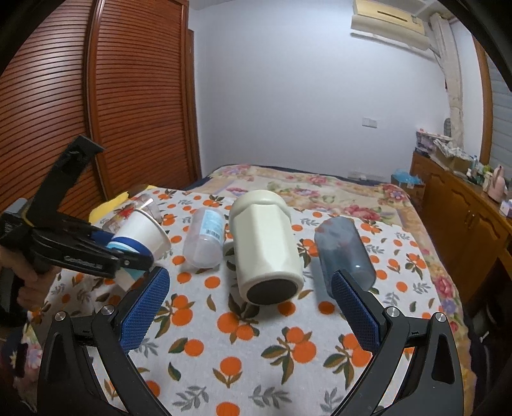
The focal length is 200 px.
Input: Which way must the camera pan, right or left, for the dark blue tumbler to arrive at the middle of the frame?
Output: Right.
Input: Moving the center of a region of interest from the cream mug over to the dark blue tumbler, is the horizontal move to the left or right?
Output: Right.
